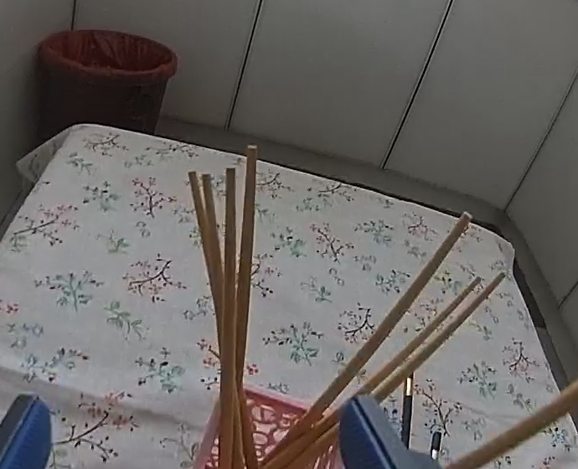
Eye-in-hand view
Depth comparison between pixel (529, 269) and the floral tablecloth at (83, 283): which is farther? Pixel (529, 269).
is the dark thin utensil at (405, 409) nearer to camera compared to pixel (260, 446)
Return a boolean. False
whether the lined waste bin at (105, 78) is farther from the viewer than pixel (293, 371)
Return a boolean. True
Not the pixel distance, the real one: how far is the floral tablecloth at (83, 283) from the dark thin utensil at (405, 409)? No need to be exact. 30 centimetres.
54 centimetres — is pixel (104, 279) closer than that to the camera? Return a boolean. True
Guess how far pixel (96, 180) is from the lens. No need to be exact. 52 centimetres.
